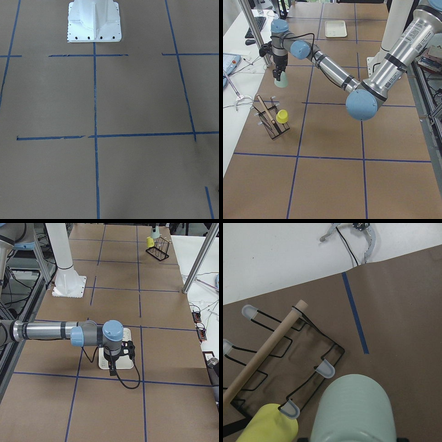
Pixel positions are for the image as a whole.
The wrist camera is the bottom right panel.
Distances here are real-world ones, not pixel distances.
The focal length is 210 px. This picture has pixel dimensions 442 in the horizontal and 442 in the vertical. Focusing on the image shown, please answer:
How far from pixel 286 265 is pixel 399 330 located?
0.382m

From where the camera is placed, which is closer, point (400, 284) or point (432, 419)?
point (432, 419)

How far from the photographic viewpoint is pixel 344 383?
0.169 metres

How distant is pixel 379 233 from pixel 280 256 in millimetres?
293

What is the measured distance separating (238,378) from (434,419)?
1.184 feet

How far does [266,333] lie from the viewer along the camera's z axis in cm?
47.5

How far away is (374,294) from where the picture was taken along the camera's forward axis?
18.47 inches

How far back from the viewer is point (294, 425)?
34.2 cm

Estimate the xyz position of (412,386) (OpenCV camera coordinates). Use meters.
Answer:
(0.162, 0.109, 0.422)

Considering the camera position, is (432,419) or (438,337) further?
(438,337)

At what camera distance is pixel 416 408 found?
413 mm

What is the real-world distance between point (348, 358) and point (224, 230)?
0.573 meters

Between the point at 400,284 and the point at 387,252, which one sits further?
the point at 387,252

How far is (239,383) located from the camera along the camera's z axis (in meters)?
0.268

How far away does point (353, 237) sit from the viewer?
2.005ft

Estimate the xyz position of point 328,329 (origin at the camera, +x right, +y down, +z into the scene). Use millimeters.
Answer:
(-7, -6, 464)

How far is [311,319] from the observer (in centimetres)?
47.2

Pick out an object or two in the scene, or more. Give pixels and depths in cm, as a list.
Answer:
- wooden rod [251, 366]: 26.9 cm
